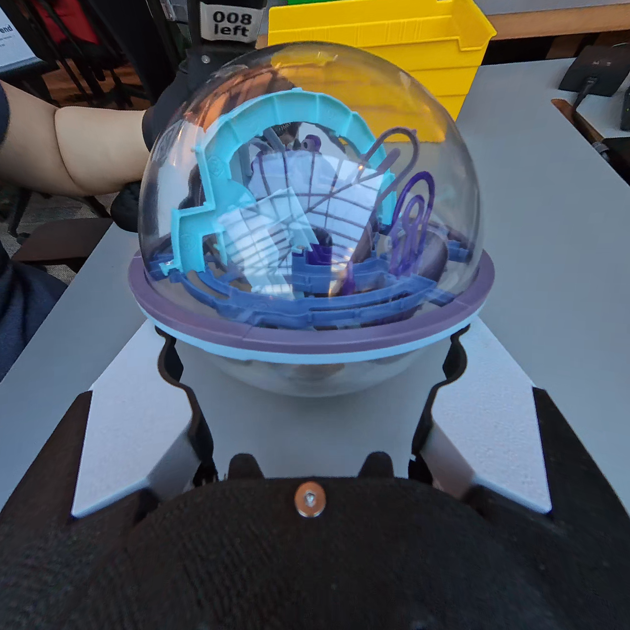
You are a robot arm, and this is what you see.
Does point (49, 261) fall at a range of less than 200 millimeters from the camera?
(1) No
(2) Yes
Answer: (1)
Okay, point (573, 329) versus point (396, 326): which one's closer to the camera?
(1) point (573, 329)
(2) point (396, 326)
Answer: (2)
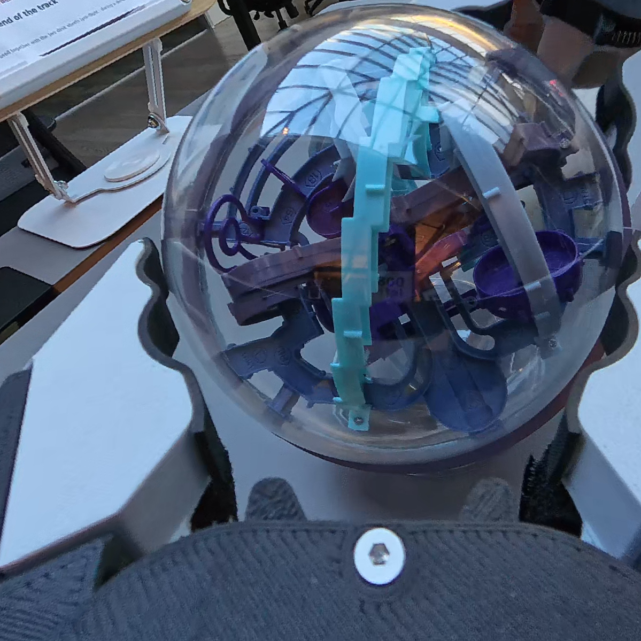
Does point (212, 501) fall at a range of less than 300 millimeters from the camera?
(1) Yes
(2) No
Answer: (1)
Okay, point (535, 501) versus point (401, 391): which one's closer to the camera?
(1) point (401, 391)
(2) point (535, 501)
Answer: (1)
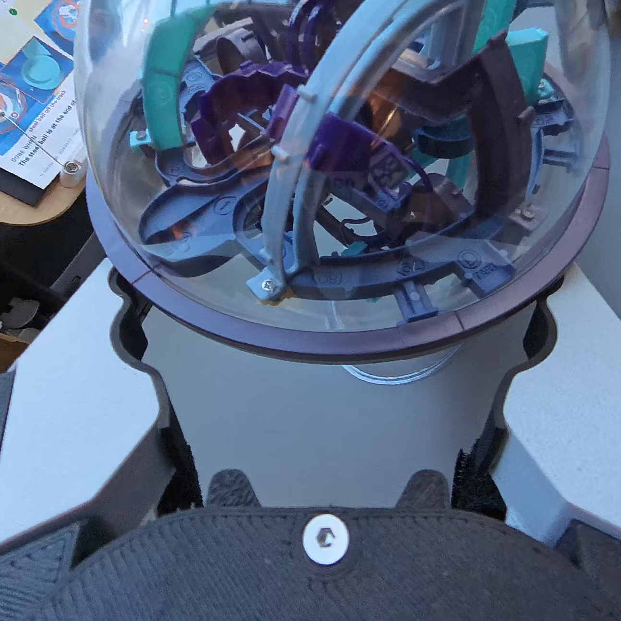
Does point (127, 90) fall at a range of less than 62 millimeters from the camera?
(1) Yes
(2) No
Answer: (2)
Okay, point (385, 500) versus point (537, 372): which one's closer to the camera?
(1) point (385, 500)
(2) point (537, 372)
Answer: (2)
